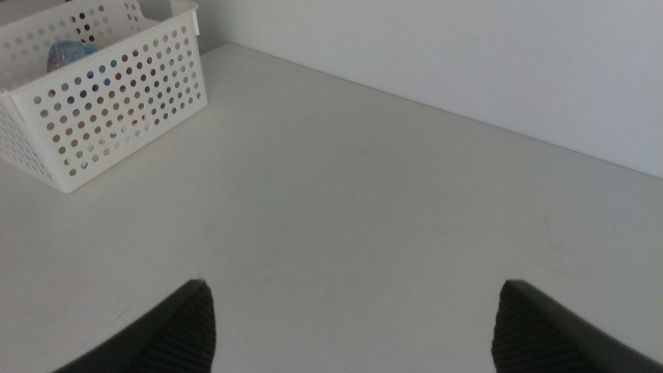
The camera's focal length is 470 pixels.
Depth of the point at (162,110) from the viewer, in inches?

24.3 in.

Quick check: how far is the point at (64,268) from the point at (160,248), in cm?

Just about 9.0 cm.

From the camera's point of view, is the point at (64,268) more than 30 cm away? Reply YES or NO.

YES.

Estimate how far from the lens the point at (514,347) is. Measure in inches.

The camera is 4.2 in from the point at (514,347).

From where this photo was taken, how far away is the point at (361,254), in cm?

Approximately 44.9 cm.

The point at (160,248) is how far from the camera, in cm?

Depth: 47.4 cm.

